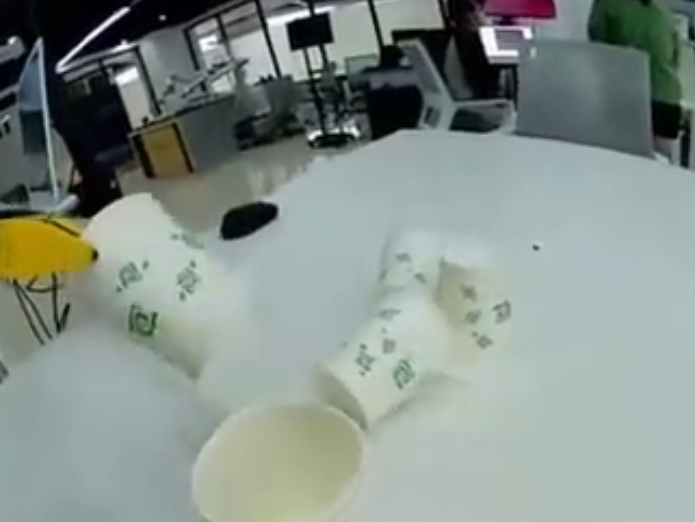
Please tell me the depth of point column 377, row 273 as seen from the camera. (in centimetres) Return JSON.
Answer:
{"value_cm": 50.0}
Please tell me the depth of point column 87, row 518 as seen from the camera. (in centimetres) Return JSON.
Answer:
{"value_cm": 25.3}
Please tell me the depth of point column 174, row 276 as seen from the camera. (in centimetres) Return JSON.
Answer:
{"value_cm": 19.7}
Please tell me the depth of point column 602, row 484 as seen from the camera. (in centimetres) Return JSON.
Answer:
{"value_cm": 22.7}
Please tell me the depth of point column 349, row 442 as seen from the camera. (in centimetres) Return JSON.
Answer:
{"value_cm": 17.1}
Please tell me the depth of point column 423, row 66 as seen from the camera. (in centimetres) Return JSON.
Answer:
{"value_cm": 202.2}
